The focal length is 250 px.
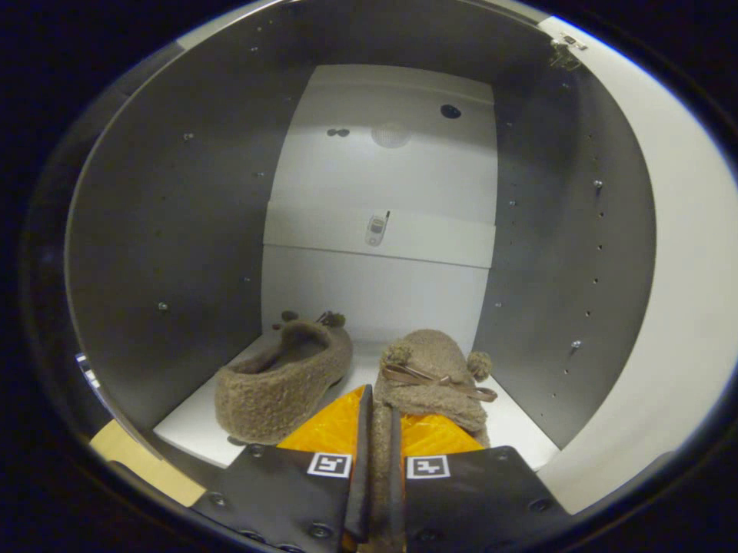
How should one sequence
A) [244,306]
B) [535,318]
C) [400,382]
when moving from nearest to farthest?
[400,382] < [535,318] < [244,306]

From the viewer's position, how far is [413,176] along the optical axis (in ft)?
1.097

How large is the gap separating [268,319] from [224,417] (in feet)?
0.848

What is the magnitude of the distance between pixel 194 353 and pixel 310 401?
13.8 cm

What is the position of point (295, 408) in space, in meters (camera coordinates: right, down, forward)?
(-0.052, 0.102, 0.144)

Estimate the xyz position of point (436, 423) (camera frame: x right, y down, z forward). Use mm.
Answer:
(28, 75, 91)

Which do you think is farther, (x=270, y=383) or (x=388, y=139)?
(x=388, y=139)

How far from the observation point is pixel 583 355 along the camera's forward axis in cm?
13.6

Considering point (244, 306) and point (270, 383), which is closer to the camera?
point (270, 383)

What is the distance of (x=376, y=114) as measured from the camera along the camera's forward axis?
0.325 metres

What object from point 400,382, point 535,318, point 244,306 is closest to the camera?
point 400,382

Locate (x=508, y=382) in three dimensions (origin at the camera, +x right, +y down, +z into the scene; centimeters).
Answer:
(16.1, 14.3, 23.7)

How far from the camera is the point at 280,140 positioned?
315 millimetres

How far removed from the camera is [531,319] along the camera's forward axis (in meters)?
0.223

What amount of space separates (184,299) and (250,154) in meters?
0.204

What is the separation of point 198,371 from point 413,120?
1.581ft

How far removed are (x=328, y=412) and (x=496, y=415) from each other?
0.191m

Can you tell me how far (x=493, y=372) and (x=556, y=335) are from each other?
0.438 ft

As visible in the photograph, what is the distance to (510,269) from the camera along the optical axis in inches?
11.14

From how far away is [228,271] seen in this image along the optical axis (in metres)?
0.265

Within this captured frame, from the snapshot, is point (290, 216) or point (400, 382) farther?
point (290, 216)

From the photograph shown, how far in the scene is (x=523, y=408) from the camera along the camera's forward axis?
19.3cm

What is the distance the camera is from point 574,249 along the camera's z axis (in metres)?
0.167
